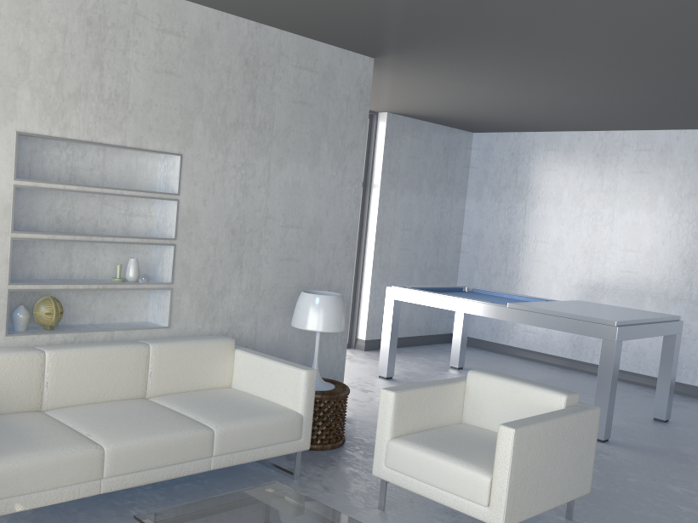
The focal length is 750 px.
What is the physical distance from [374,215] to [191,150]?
12.7 feet

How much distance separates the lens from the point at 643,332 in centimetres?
557

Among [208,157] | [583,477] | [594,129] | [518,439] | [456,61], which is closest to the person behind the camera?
[518,439]

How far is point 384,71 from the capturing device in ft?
18.6

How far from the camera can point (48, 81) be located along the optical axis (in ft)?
11.8

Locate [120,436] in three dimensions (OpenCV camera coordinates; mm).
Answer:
(-993, 762, 3220)

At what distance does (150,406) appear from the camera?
3731 mm

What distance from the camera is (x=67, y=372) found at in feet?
11.7

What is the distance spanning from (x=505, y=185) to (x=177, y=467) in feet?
20.1

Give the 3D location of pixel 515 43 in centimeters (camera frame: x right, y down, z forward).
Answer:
(97, -127, 450)

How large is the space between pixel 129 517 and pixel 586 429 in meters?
2.16

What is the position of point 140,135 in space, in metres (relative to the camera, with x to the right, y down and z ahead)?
(-1.11, -0.67, 3.99)

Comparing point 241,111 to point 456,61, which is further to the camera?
point 456,61

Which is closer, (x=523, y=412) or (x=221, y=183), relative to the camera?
(x=523, y=412)

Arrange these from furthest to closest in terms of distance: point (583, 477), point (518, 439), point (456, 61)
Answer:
point (456, 61) > point (583, 477) > point (518, 439)

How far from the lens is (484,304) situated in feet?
19.6

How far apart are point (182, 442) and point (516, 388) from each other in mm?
1668

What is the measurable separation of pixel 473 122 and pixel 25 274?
17.8 ft

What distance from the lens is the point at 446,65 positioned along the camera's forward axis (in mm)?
5285

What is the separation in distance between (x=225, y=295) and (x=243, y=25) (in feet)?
5.22

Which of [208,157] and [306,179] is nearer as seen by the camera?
[208,157]

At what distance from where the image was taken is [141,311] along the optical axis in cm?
436

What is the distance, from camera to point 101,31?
378 cm
